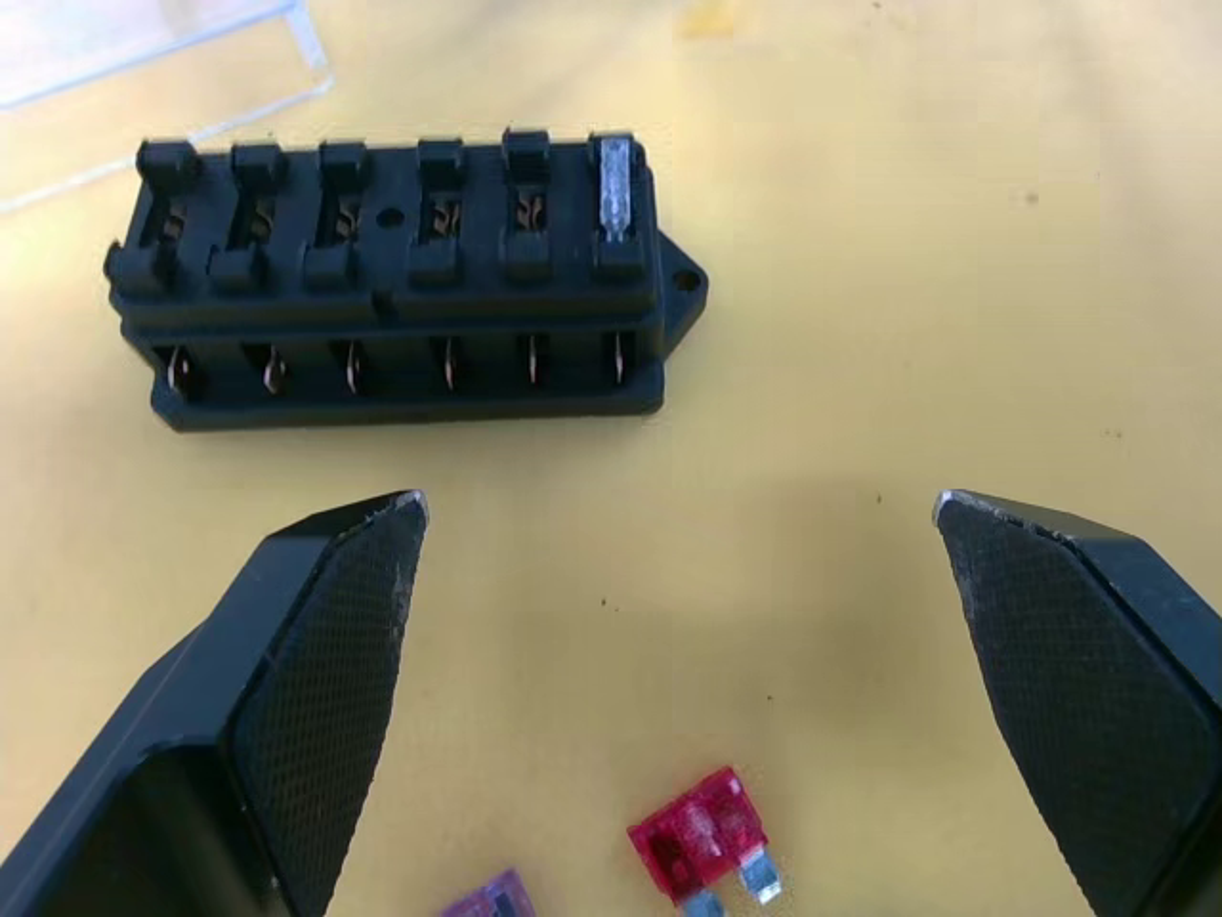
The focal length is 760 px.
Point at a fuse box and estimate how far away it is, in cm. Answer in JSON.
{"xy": [392, 287], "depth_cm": 11.7}
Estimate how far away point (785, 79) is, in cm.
17.3
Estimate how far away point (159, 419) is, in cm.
13.6
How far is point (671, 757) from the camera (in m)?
0.110
